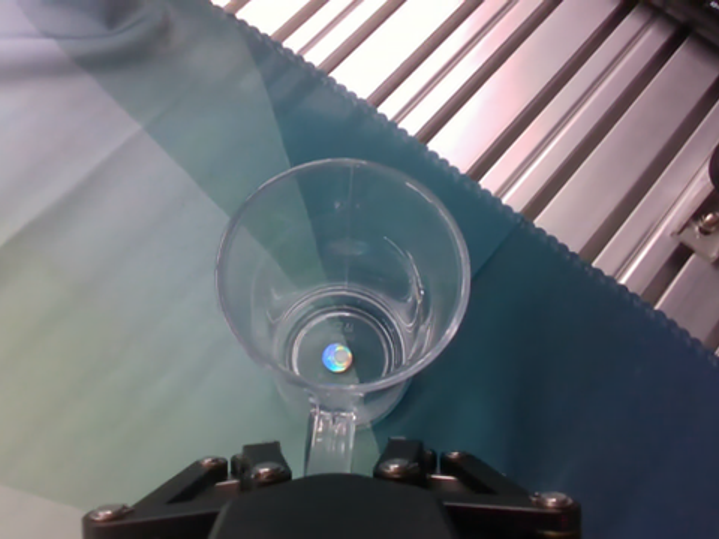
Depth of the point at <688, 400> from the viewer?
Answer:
357 mm
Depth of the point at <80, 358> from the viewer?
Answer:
355 mm
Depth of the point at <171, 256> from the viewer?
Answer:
379 mm
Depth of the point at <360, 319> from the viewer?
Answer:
348 mm
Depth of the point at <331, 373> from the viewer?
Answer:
344 mm
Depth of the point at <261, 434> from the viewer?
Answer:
344 mm
